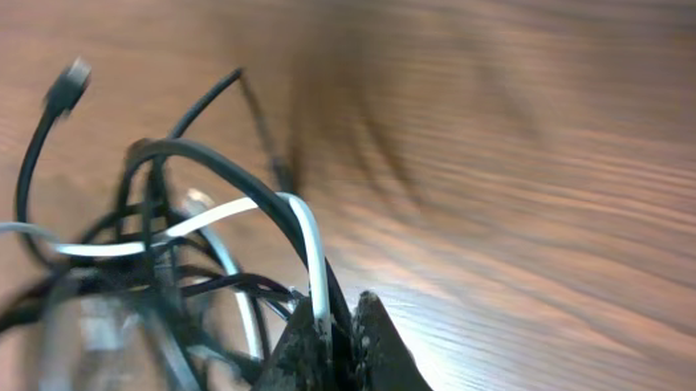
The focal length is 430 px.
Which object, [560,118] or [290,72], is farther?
[290,72]

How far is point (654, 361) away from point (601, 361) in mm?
27

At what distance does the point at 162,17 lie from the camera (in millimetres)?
396

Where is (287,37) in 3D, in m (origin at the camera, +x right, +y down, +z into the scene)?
(-0.051, -0.131, 0.351)

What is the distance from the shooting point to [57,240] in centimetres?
42.0

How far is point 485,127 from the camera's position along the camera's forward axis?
0.976 ft

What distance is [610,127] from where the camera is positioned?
0.274 meters

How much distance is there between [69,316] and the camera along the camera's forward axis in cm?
41.6

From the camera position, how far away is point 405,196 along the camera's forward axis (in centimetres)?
31.2

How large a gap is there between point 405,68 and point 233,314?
0.774ft

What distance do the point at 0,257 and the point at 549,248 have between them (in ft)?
1.742

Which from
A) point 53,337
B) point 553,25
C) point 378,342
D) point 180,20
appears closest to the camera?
point 378,342

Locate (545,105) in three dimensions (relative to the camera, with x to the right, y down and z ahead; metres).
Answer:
(0.130, -0.060, 0.286)

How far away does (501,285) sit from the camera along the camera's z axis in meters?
0.288

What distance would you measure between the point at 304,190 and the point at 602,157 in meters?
0.205

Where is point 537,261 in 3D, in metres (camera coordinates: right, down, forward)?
(0.122, 0.042, 0.282)

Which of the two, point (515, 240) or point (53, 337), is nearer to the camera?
point (515, 240)

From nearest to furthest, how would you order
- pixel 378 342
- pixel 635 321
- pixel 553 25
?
pixel 378 342 → pixel 635 321 → pixel 553 25

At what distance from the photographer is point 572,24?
28.4 cm

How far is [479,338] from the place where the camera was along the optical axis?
11.43 inches

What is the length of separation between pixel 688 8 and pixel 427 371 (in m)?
0.282

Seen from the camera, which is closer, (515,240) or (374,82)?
(515,240)

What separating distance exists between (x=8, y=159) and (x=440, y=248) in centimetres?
46.8
